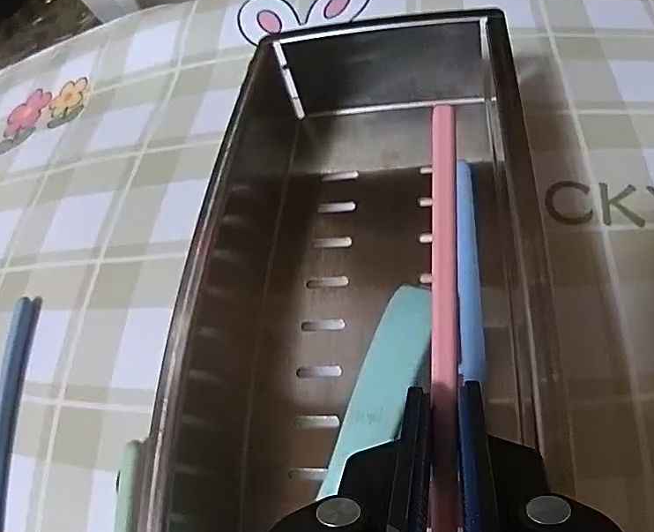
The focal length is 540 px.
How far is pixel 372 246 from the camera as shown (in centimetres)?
18.6

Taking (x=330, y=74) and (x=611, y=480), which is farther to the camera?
(x=330, y=74)

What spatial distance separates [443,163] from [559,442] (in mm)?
82

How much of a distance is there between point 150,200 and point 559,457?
0.635 ft

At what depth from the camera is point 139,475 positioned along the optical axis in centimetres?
15.6

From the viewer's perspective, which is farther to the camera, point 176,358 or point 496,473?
point 176,358

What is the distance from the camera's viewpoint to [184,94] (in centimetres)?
26.9

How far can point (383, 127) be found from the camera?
0.218m

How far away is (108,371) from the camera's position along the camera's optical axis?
186 millimetres

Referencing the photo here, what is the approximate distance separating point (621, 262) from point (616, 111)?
0.255 ft

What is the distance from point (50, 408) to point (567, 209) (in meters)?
0.204

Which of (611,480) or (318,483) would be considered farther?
(318,483)

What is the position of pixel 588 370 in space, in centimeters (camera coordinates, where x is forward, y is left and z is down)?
(14.2, -7.5, 3.0)

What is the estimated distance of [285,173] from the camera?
0.212 m

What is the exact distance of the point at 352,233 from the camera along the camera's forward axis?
0.192 m

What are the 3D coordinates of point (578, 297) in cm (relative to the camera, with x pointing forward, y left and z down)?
(15.6, -7.7, 1.0)

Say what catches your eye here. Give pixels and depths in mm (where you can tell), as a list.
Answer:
- long steel tray (240, 238): 170 mm
- blue chopstick (469, 255)
- mint green spoon (383, 379): 139 mm

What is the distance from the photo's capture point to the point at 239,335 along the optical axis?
6.38 inches
